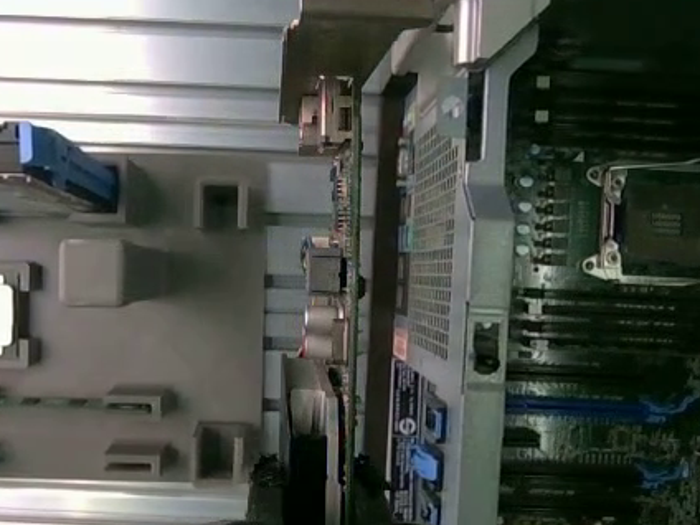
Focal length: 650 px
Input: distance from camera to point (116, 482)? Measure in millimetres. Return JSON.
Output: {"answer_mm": 399}
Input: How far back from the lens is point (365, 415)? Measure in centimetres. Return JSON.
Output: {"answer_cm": 40}
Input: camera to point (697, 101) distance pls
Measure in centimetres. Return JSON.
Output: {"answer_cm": 42}
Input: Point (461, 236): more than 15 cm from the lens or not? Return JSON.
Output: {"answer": true}
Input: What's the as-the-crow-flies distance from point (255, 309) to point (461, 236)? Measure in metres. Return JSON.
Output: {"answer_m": 0.18}
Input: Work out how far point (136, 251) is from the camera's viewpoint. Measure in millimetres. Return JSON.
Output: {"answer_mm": 288}
